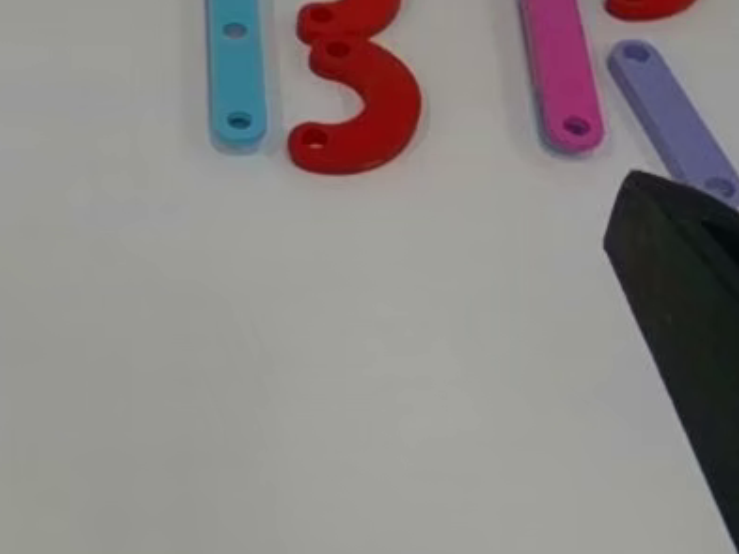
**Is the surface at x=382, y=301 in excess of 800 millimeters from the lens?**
No

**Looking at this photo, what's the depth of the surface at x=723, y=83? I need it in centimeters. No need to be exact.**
49 centimeters

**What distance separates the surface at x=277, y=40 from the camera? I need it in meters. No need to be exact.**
0.48 meters

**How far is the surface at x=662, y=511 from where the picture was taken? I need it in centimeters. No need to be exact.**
37 centimeters

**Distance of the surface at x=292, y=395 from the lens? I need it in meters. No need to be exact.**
0.38 meters

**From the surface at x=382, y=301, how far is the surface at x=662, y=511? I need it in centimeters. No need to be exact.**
10 centimeters

